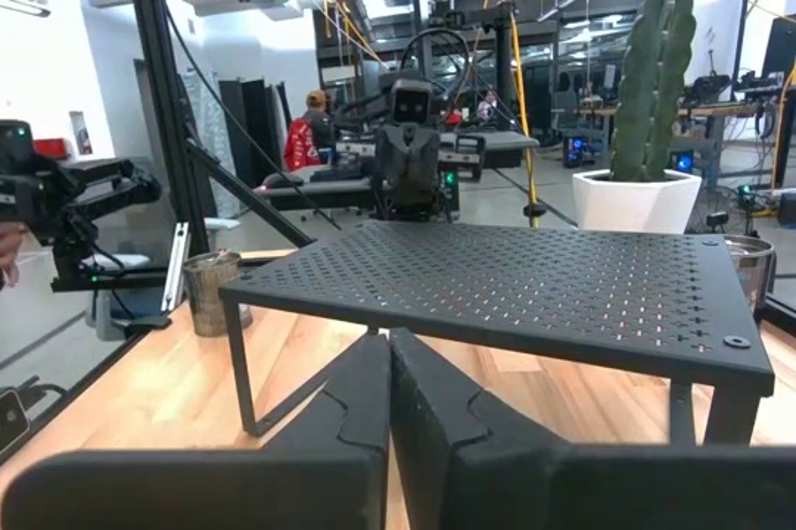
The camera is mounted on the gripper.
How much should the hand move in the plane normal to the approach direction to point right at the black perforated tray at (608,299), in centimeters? right by 13.9 centimetres / down by 5.6 centimetres
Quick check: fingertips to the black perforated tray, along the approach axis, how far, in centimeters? ~15.2 centimetres
